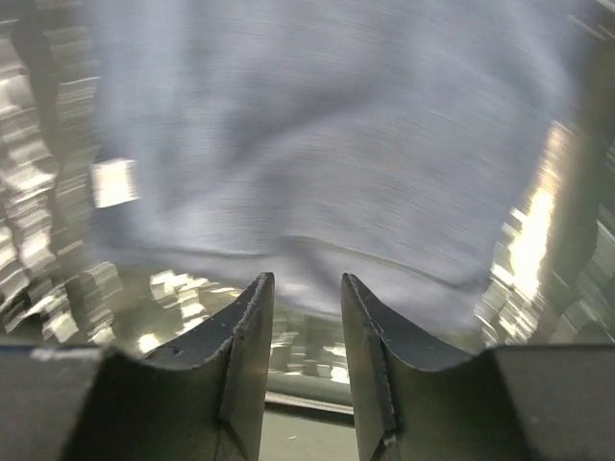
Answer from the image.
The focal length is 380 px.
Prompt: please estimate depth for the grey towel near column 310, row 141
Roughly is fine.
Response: 9in

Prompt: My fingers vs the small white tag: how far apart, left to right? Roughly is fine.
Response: 5in to the left

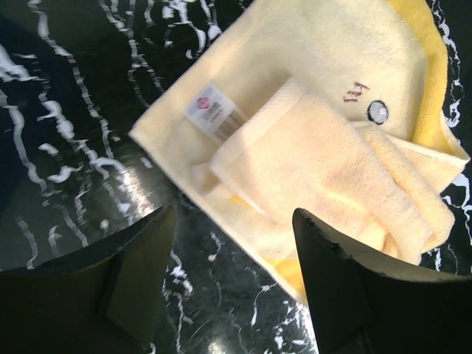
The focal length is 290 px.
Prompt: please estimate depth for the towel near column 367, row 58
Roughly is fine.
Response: 9in

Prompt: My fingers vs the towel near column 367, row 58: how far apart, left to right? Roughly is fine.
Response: 4in to the right

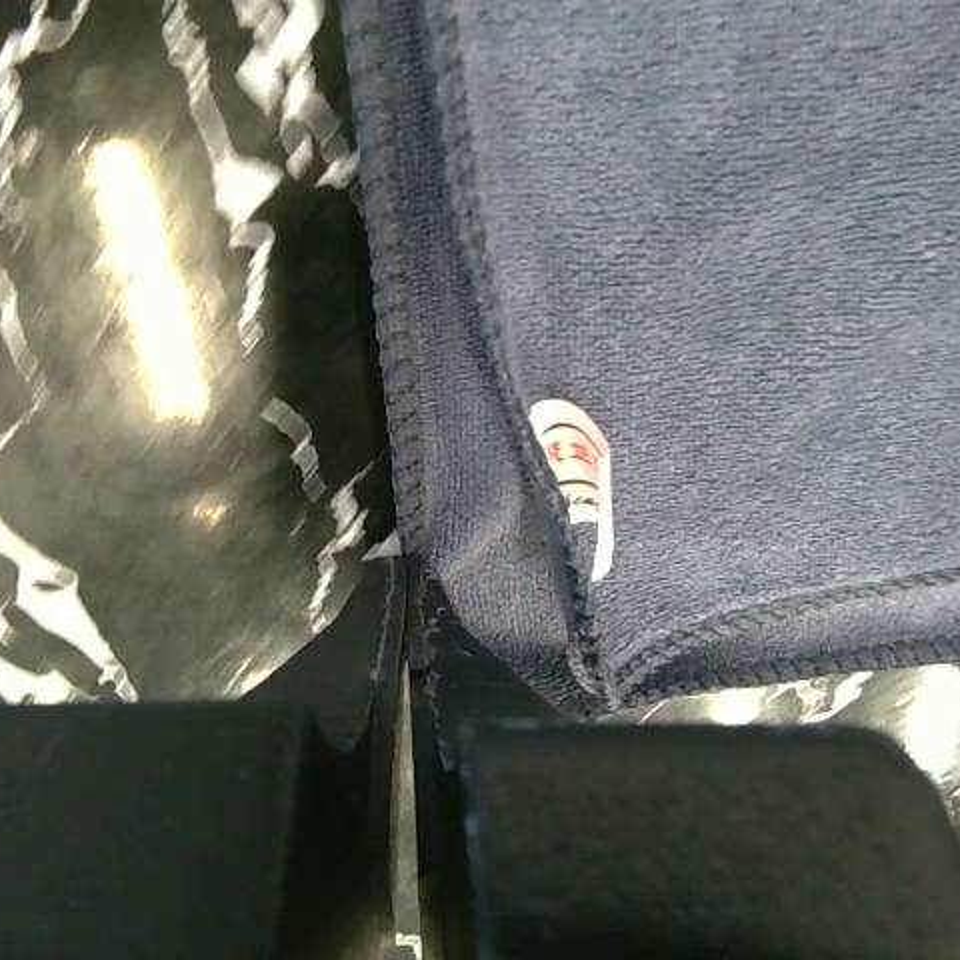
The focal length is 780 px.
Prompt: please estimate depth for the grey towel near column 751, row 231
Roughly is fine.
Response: 5in

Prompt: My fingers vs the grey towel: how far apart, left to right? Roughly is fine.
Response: 2in to the right

